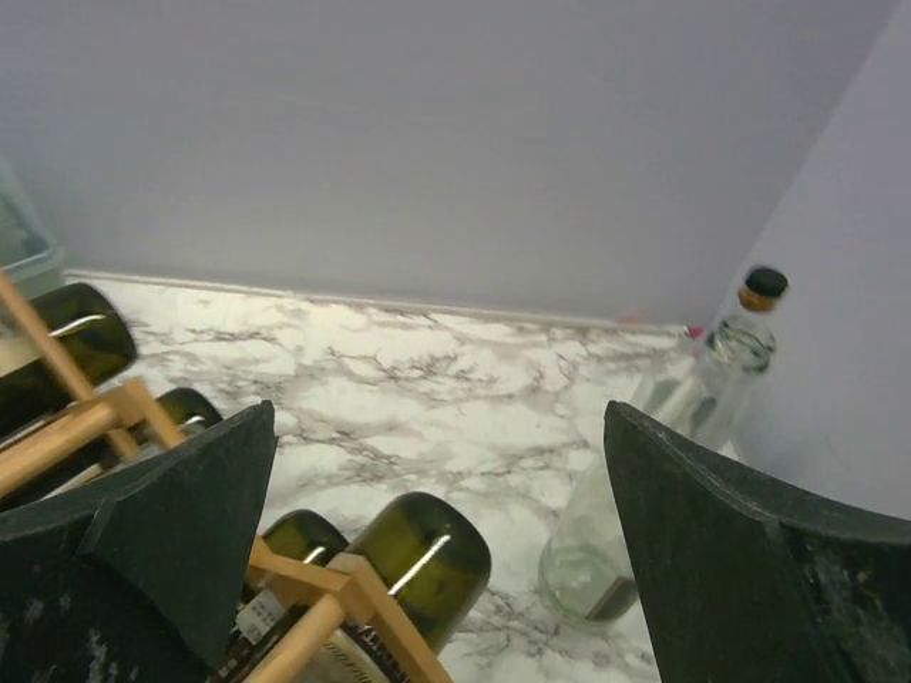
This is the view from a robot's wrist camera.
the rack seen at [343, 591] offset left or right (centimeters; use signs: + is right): -4.0
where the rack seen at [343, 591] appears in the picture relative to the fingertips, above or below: below
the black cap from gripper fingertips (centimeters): 34.2
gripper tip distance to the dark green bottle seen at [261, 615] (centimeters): 24.8
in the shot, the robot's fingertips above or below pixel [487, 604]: above
